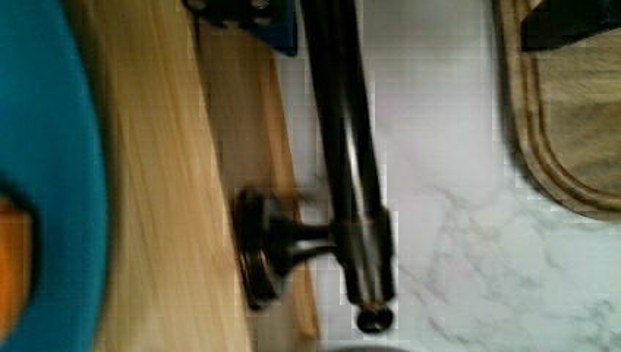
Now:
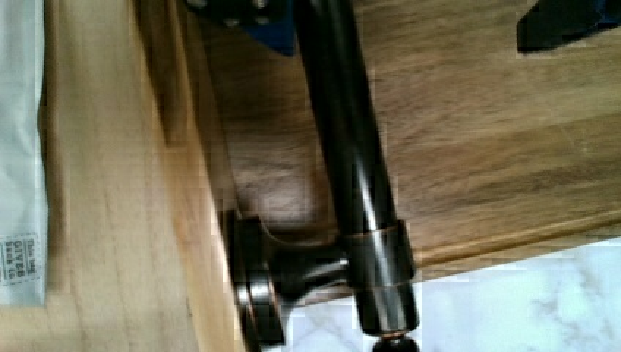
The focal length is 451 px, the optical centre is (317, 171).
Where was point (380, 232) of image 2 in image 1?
moved
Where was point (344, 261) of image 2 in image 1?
moved
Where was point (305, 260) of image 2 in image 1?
moved
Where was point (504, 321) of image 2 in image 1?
out of view
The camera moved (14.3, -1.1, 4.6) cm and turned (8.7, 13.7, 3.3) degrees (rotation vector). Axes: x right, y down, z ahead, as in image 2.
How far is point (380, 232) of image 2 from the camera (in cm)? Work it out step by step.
Match in image 1: it moved, so can't triangulate
Depth ≈ 16.4 cm
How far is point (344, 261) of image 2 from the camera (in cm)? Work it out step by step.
Match in image 1: it moved, so can't triangulate
Depth ≈ 16.9 cm
